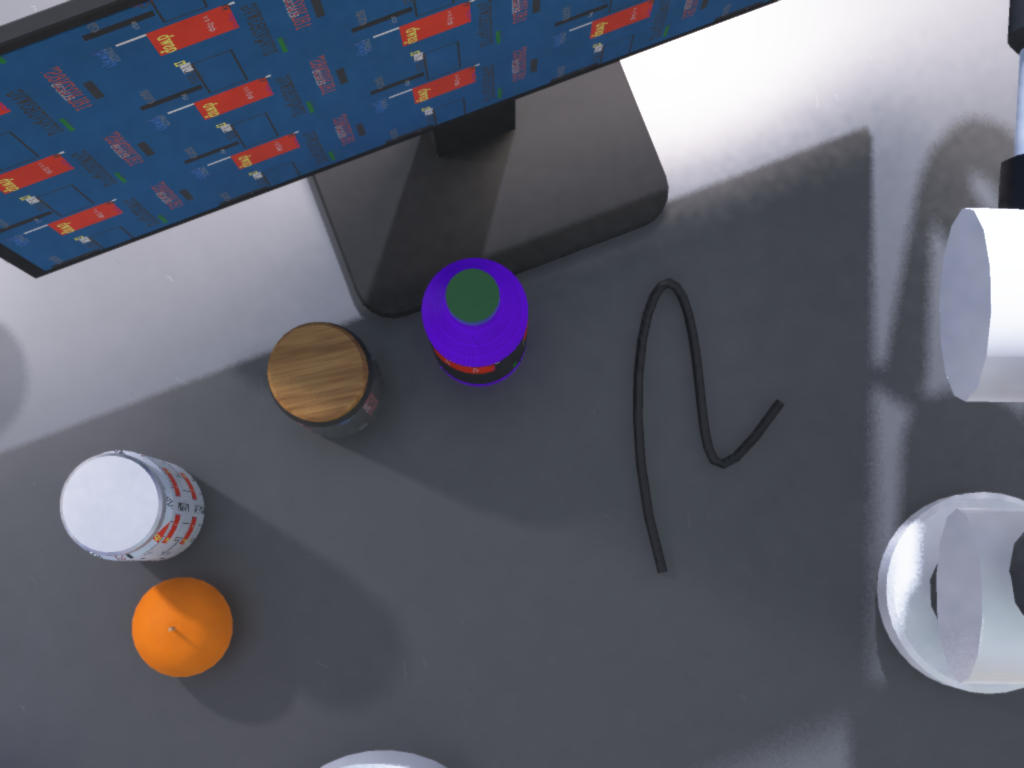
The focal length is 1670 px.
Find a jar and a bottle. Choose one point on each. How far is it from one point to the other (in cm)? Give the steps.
Jar: at (325, 379), depth ~ 99.4 cm
Bottle: at (476, 321), depth ~ 92.4 cm
Gap across the image ~ 9.7 cm
Depth gap = 99.4 - 92.4 = 7.0 cm
Straight-line distance = sqrt(gap across the image**2 + depth gap**2) = sqrt(9.7**2 + 7.0**2) = 12.0 cm
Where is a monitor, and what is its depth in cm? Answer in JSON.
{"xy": [326, 95], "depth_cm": 86.0}
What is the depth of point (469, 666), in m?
1.085
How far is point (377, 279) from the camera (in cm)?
110.2
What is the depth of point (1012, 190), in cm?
82.6
